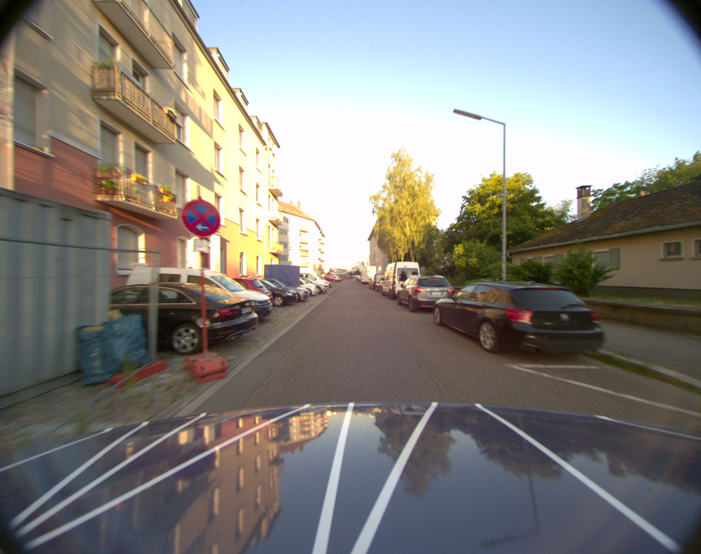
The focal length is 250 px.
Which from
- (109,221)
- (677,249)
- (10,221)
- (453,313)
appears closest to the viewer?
(10,221)

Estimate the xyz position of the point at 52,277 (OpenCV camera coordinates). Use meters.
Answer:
(-4.08, -0.02, 3.35)

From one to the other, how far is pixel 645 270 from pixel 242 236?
998 inches

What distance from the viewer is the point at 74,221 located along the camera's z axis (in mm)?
3553

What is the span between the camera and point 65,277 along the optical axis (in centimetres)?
351

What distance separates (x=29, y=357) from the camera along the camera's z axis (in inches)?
123

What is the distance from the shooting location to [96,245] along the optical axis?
3886mm

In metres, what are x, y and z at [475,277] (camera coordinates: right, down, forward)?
(10.30, -0.21, 20.54)

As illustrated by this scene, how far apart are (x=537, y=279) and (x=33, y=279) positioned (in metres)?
19.9

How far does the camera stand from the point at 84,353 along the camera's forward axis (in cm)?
352

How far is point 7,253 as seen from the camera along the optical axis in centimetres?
290

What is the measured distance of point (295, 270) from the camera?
17.5 metres

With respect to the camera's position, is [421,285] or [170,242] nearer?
[421,285]

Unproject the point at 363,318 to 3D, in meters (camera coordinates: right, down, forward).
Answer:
(0.47, 1.50, 9.60)

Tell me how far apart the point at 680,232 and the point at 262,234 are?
27761 mm

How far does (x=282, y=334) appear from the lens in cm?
746

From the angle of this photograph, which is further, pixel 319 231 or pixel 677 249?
pixel 319 231

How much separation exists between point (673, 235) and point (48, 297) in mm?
20580

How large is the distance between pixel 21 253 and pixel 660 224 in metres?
20.8

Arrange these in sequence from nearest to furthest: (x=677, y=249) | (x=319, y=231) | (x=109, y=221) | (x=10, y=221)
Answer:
(x=10, y=221), (x=109, y=221), (x=677, y=249), (x=319, y=231)

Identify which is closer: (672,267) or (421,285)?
(421,285)

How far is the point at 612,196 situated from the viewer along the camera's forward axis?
79.6 feet

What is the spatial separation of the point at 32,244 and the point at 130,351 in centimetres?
178
